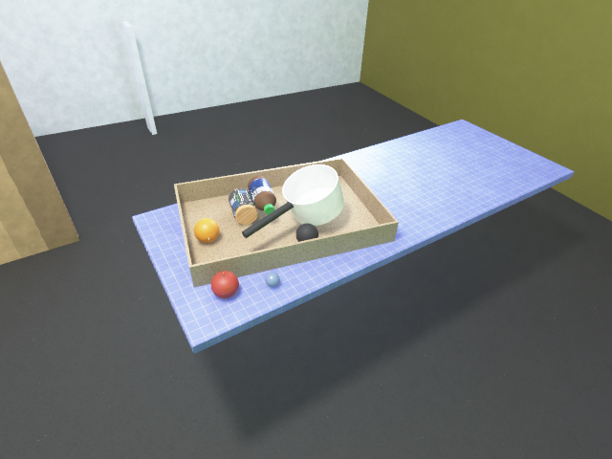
What's the distance to the pot located at (306, 191) from the camera position (cm)? Just the number. Answer: 127.2
closer to camera: the bottle located at (262, 194) or point (127, 252)? Answer: bottle located at (262, 194)
Depth estimate for the jar located at (243, 207), please. (Unit: cm) Just the number. Answer: 118.8
how far behind point (243, 270), depth-wise, is point (248, 224) (cm)? Just the number. Answer: 17.5
